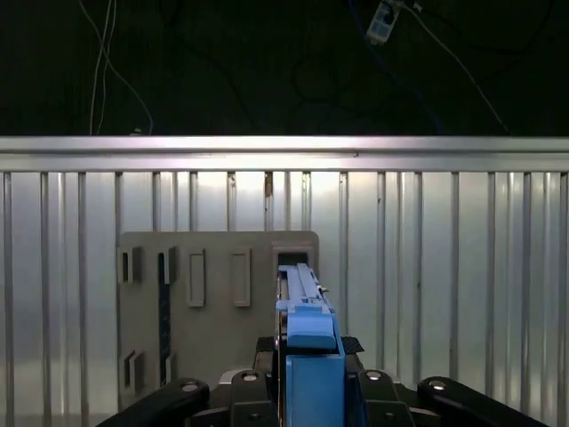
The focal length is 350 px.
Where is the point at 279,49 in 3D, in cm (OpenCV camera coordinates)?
(-0.9, -55.5, 116.0)

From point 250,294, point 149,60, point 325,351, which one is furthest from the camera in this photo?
point 149,60

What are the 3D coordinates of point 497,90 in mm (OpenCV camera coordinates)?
(723, -428, 1174)

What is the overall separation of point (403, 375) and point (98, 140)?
40.9 cm

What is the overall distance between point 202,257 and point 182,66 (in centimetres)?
100.0

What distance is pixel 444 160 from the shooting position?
0.373 m

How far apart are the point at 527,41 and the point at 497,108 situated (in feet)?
0.818

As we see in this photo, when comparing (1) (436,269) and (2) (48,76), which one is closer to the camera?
(1) (436,269)

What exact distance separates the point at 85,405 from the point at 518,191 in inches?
20.43

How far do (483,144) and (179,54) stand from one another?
1069 millimetres

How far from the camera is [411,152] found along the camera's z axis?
1.229ft

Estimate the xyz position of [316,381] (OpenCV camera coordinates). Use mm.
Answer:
(12, 57, 123)

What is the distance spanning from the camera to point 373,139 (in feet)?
1.220

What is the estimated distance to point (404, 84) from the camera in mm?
1171

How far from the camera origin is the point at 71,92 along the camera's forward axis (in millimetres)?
1162

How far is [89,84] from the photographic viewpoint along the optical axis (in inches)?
45.76

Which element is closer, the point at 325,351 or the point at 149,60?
the point at 325,351

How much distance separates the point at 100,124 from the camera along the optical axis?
1.157 metres

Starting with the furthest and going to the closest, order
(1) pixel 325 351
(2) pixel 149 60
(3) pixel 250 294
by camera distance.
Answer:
(2) pixel 149 60, (3) pixel 250 294, (1) pixel 325 351

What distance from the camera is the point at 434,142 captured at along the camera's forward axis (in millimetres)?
371

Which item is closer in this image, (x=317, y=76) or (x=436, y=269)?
(x=436, y=269)

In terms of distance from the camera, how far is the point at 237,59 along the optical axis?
3.806 feet

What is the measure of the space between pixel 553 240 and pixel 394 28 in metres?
1.029
